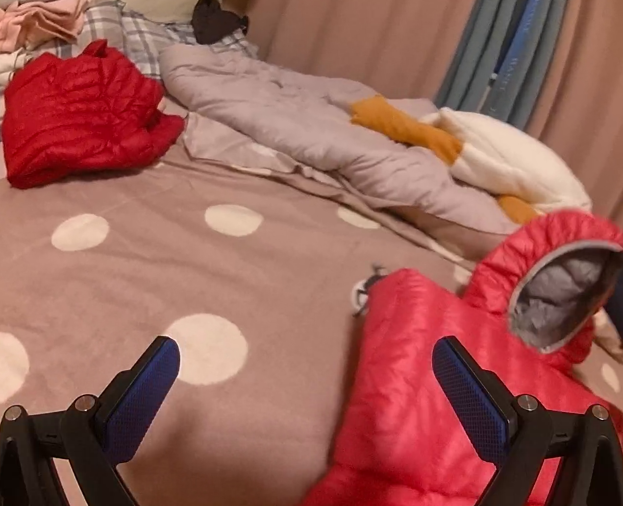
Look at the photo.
how far between the folded red puffer jacket near [80, 112] and the pink hooded puffer jacket near [413, 386]
Measure in mm. Leave out the unit. 502
The grey duvet near [310, 122] and the pink hooded puffer jacket near [413, 386]: which one is nearer to the camera? pink hooded puffer jacket
Okay, the dotted bedspread near [114, 269] versus the folded red puffer jacket near [80, 112]: which one's closer to the camera? dotted bedspread
